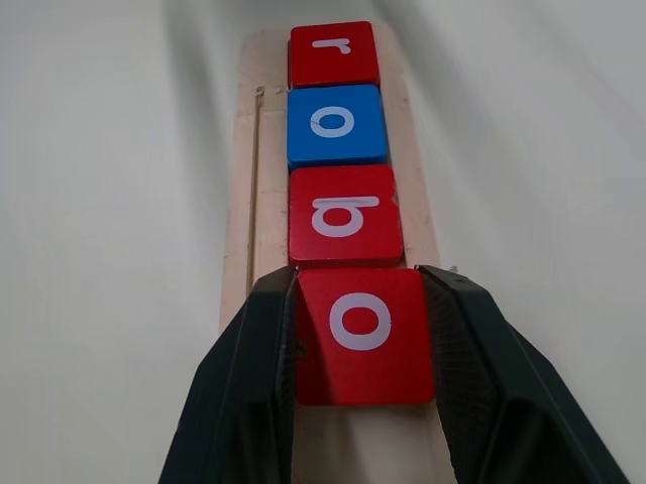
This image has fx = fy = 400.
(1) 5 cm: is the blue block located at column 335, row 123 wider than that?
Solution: No
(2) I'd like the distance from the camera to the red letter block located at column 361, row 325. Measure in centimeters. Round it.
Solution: 9 cm
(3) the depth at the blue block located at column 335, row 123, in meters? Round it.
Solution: 0.13 m
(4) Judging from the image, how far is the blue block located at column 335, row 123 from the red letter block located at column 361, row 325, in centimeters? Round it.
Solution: 7 cm
